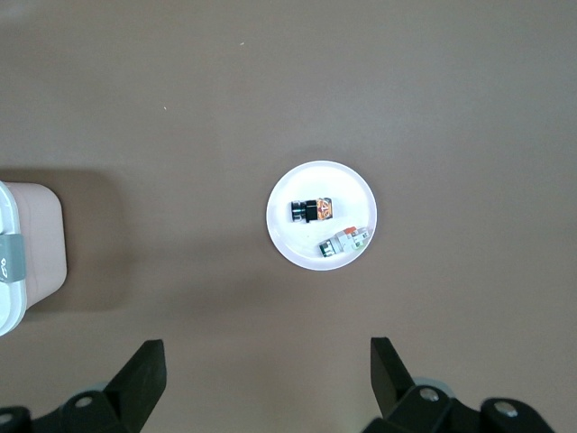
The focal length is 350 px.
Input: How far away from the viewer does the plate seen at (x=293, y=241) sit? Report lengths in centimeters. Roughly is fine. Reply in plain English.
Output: It's roughly 61 cm from the lens.
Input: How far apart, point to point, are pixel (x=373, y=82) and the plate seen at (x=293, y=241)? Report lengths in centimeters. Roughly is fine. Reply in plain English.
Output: roughly 30 cm
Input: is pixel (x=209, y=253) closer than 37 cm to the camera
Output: No.
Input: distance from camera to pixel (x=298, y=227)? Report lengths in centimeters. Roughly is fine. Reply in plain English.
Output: I'd say 60 cm.
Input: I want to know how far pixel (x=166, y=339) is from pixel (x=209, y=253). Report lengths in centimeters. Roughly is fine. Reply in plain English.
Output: About 18 cm.
